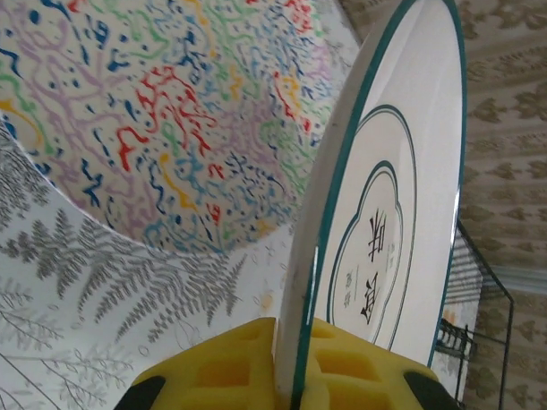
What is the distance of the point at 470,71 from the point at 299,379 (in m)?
0.469

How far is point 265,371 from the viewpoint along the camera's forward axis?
65 millimetres

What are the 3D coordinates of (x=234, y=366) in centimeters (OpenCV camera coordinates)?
(-0.8, 3.4, 7.2)

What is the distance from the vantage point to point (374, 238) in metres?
0.142

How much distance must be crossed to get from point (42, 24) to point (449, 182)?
0.225 m

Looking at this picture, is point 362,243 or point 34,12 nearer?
point 362,243

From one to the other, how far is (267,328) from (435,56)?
12.5 centimetres

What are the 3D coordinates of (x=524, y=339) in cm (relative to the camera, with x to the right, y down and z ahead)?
(57.1, 30.7, 77.6)

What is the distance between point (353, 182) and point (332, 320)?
46 millimetres

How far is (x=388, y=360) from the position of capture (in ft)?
0.220

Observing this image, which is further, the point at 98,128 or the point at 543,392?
the point at 543,392

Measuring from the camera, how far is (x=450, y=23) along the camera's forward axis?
130mm

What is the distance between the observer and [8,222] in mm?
170

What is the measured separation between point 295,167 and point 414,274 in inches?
5.36

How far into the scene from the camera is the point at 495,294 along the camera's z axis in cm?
85.9

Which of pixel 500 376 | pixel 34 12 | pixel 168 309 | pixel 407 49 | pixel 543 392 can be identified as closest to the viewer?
pixel 407 49

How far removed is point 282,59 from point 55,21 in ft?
0.535

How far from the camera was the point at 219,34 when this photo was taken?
23.7 cm

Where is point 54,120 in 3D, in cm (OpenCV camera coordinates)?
(-10.6, -4.1, 16.8)

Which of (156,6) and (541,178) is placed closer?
(156,6)

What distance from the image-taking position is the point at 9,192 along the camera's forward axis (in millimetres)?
170

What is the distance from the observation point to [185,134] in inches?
8.70

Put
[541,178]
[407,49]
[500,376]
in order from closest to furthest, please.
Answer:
[407,49], [541,178], [500,376]
